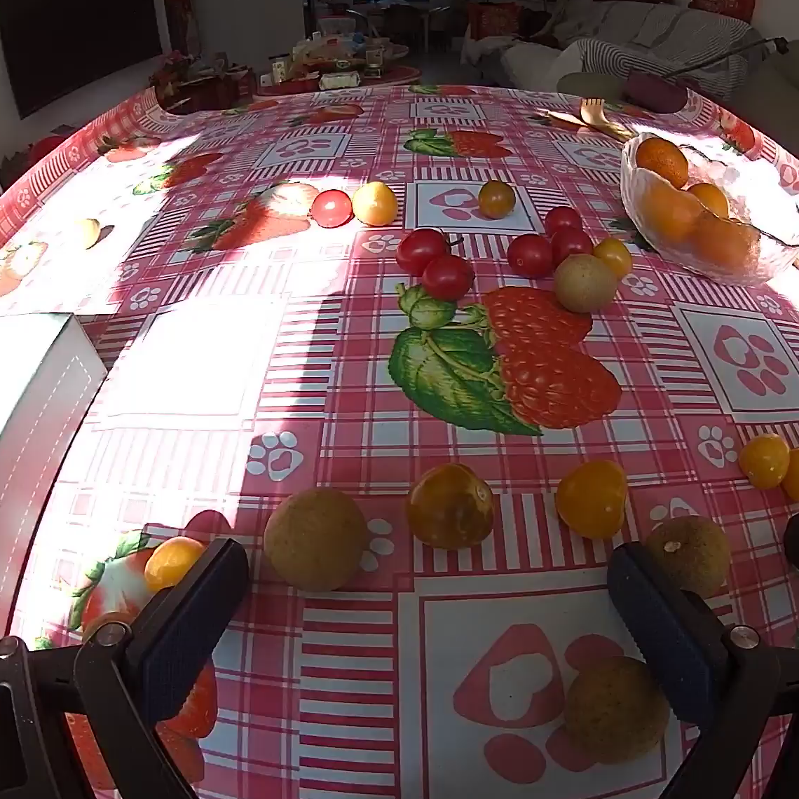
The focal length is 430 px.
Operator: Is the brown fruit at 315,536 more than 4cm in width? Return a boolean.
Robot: false
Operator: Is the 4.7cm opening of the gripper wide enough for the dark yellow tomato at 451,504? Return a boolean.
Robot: true
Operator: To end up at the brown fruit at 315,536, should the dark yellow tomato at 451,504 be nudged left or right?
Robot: left
